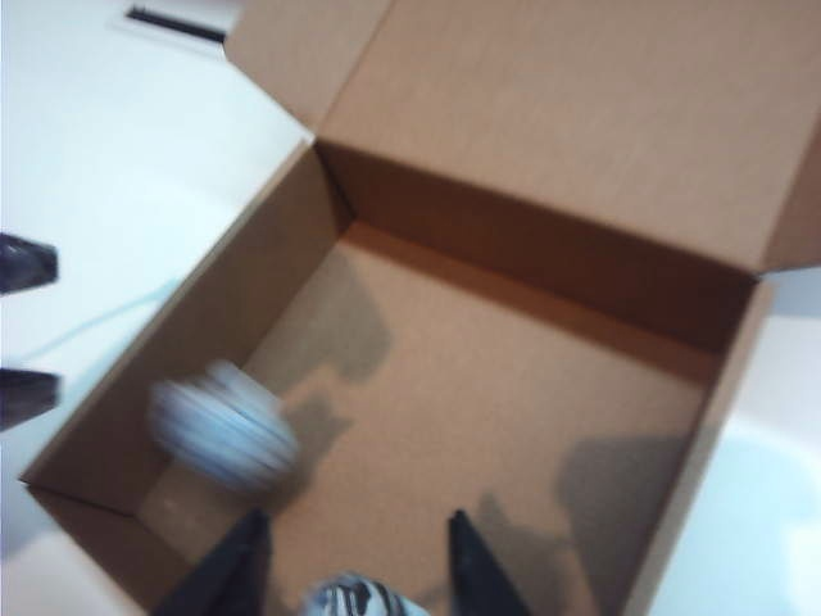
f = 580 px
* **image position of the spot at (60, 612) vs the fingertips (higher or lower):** lower
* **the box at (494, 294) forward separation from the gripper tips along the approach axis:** 18 centimetres
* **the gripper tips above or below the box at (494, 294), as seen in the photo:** below
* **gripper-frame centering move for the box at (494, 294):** right: 4 centimetres / down: 6 centimetres
